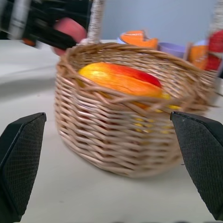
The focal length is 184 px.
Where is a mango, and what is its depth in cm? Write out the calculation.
Location: (119, 78)
Opposite edges: (82, 68), (162, 90)
Size in pixels = √((162 - 82)² + (90 - 68)²) = 83 px
Actual size ≈ 10.3 cm
Distance from the camera = focal length · actual size / size in pixels = 184 · 10.3 / 83 = 22.8 cm
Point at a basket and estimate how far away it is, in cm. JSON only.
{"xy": [130, 125], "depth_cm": 16.9}
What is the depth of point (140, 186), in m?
0.195
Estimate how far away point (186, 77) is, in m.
0.272
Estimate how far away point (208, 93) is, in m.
0.172
